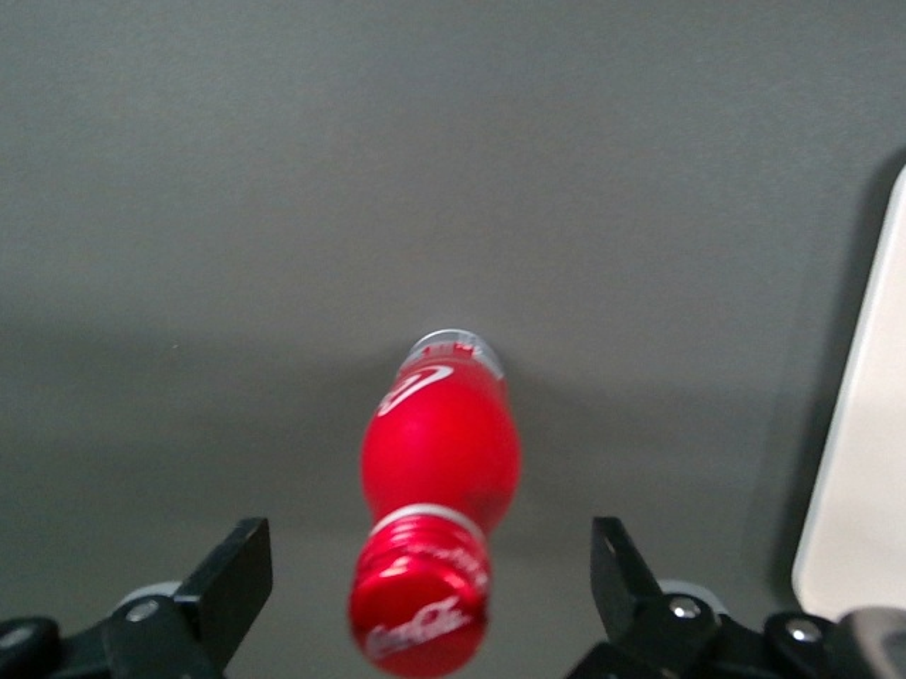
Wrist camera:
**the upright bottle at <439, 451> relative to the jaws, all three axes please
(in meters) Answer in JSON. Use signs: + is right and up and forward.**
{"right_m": 0.004, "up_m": 0.022, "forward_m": 0.001}

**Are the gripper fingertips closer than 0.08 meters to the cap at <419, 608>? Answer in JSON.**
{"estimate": true}

